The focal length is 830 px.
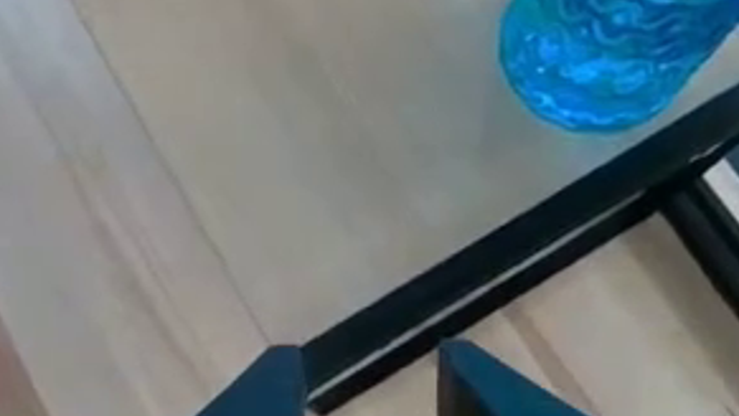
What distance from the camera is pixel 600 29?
0.230m

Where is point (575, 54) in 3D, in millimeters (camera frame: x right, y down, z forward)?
(59, -44, 248)

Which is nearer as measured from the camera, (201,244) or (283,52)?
(283,52)

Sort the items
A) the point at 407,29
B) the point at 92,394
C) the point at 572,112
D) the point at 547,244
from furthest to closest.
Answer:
the point at 92,394
the point at 407,29
the point at 572,112
the point at 547,244

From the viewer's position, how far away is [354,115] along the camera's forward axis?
29.0cm

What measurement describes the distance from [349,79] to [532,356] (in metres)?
0.190

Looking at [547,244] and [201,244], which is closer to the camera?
[547,244]

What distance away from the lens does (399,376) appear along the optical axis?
0.410m

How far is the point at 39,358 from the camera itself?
407 mm

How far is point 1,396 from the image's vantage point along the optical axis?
40.1cm

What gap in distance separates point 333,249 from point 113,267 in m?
0.190

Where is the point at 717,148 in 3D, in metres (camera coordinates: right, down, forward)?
(0.110, -0.019, 0.275)

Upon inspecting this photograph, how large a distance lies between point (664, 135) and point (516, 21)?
0.059m

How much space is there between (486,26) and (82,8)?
148mm

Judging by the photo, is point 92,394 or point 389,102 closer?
point 389,102

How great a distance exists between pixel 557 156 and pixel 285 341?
0.363 feet

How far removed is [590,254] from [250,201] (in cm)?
21.4

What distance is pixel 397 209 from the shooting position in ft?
0.922

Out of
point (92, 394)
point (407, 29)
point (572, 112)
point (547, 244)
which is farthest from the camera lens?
point (92, 394)

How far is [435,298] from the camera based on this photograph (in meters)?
0.239

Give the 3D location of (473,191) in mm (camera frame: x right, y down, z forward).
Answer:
(34, -5, 284)

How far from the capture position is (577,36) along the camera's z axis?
24.0cm

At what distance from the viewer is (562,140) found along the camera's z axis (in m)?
0.289
